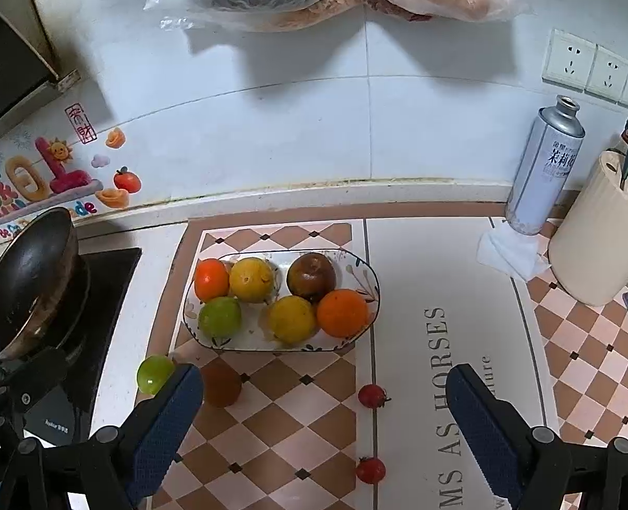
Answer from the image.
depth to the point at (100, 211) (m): 0.589
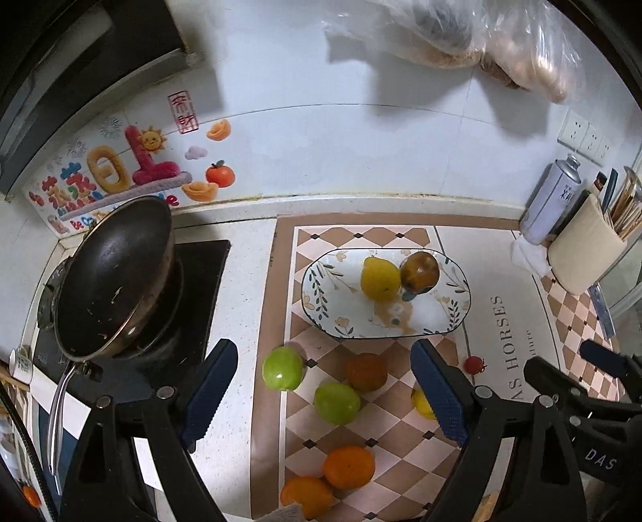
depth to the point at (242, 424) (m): 0.291
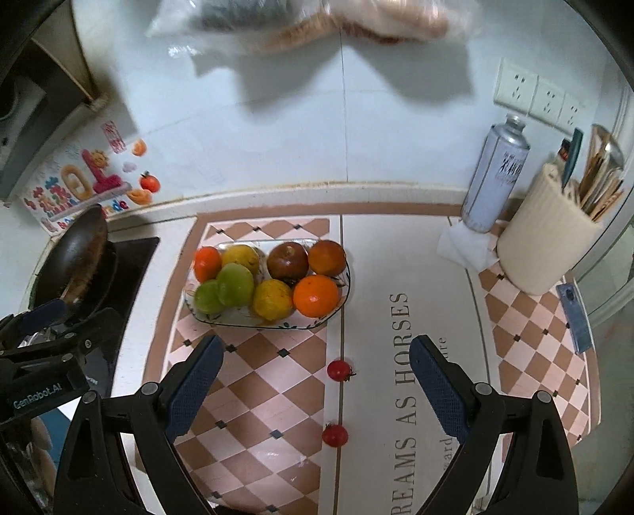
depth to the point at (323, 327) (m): 0.352
